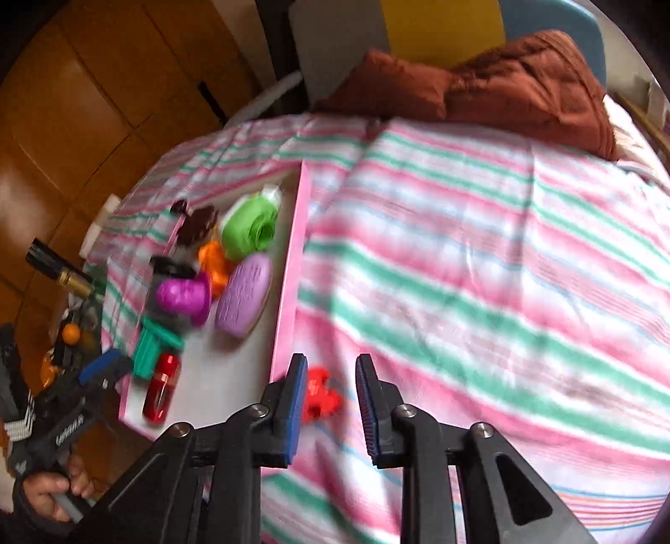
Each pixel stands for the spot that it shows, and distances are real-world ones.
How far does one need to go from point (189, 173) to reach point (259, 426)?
570mm

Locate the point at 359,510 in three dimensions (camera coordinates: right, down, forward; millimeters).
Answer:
(16, 141, 105)

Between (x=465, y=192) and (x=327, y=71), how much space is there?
87.9cm

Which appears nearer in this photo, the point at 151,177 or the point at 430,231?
the point at 430,231

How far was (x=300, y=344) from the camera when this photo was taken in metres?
0.188

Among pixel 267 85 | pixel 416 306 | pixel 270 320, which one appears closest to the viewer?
pixel 416 306

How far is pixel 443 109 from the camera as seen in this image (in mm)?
281

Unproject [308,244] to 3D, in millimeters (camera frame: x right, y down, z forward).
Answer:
(-24, -26, 241)

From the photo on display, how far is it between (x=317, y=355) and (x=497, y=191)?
9.24 inches

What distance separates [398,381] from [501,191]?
21.4cm

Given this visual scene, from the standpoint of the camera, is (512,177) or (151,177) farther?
(151,177)

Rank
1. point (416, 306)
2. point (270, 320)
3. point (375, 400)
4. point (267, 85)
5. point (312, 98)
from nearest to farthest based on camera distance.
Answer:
1. point (375, 400)
2. point (416, 306)
3. point (270, 320)
4. point (312, 98)
5. point (267, 85)

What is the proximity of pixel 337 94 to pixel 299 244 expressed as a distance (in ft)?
0.947

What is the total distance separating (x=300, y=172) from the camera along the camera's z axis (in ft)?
0.850

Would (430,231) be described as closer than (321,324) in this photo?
No

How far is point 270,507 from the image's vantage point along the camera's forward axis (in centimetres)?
12.3

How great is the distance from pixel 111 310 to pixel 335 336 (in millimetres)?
403

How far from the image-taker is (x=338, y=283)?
196mm

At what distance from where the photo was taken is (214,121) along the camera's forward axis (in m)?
1.030

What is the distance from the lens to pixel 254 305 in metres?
0.197

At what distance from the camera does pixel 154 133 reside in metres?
0.785

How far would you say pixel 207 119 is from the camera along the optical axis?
3.239ft

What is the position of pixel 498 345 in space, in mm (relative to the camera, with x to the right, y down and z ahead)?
(116, 49, 151)
